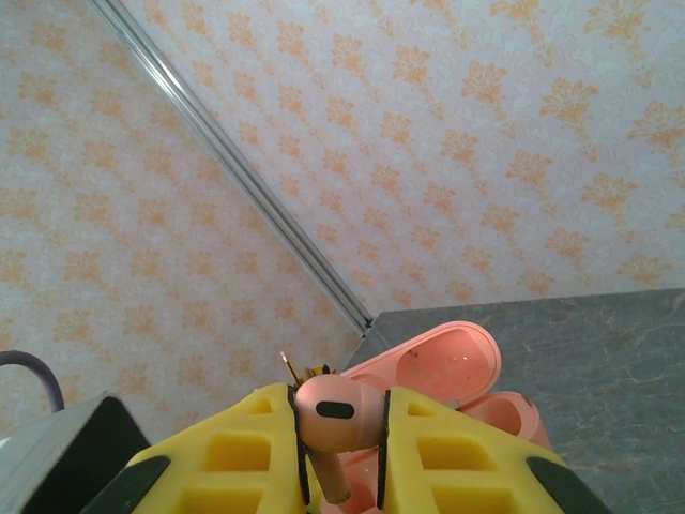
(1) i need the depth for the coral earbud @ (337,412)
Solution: The camera is 8.2cm from the coral earbud @ (337,412).
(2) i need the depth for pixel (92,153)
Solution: The camera is 68.6cm from pixel (92,153).
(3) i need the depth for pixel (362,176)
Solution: The camera is 70.2cm from pixel (362,176).
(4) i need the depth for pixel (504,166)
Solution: The camera is 55.2cm from pixel (504,166).
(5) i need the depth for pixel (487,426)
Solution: The camera is 7.3cm from pixel (487,426).
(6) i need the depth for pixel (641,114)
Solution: The camera is 43.0cm from pixel (641,114).
